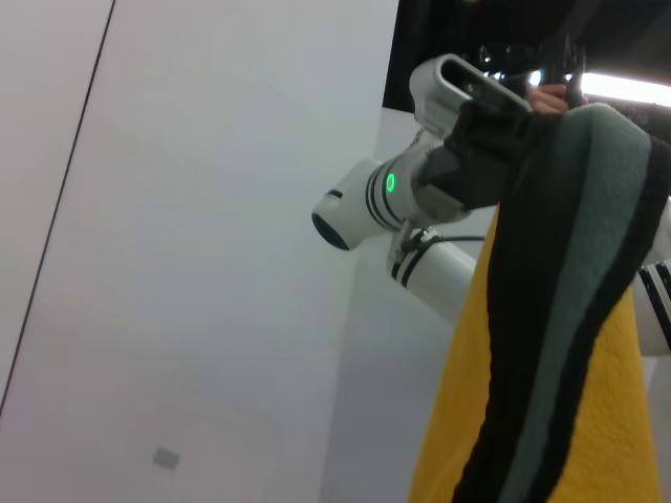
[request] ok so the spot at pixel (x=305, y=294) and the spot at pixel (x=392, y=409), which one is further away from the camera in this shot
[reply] The spot at pixel (x=392, y=409)
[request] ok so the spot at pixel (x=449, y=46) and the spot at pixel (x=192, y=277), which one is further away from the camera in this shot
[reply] The spot at pixel (x=449, y=46)
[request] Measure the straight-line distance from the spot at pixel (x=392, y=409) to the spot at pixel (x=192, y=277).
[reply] ~66.2 cm
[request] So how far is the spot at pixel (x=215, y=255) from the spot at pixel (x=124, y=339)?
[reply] ~14.9 cm
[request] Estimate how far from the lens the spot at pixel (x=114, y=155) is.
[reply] ~79.6 cm
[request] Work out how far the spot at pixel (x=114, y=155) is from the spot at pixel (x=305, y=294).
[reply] ~29.6 cm
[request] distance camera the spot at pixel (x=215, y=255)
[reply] ~81.2 cm
